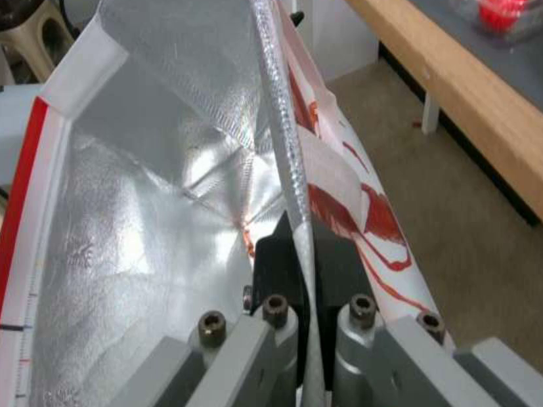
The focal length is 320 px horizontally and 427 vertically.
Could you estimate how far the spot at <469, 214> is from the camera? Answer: 105.8 centimetres.
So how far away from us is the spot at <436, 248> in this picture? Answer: Depth: 101.6 centimetres.
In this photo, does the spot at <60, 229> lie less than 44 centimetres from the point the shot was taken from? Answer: Yes.
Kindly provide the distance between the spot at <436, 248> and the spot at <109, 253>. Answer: My estimate is 100.8 centimetres.
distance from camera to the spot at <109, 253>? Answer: Depth: 26.2 centimetres.
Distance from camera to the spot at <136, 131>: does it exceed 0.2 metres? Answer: Yes.
